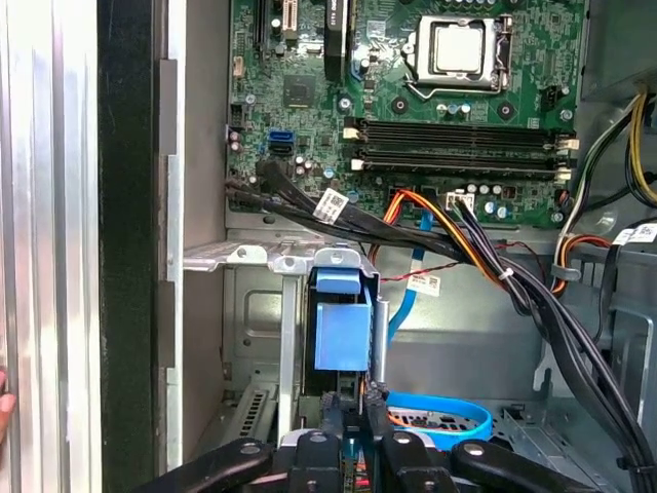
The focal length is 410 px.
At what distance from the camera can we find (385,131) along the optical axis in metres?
0.281

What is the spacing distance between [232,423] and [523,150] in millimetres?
269

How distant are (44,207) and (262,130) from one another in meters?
0.180

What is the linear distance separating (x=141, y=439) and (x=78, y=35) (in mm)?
298

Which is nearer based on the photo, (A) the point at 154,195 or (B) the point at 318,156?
(A) the point at 154,195

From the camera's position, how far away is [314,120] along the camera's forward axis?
287 mm

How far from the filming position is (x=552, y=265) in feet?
0.935

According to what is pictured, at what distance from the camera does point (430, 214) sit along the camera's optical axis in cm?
25.8

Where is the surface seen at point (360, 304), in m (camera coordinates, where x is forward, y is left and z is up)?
(0.159, -0.013, -0.020)

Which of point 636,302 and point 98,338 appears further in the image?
point 636,302

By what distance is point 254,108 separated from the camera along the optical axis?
0.937 feet

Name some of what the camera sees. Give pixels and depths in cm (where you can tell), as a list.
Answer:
- metal drive cage (257,257): 15.3 cm
- blue flat cable (439,402)
- disk (341,330): 15.7 cm

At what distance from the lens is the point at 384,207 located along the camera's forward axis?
29.2 cm

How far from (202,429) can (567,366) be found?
0.683 ft

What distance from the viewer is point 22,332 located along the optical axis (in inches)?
12.56

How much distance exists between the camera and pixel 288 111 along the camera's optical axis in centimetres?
28.6

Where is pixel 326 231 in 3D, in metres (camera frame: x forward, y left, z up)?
(0.237, 0.000, 0.012)

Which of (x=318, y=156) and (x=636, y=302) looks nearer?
(x=636, y=302)
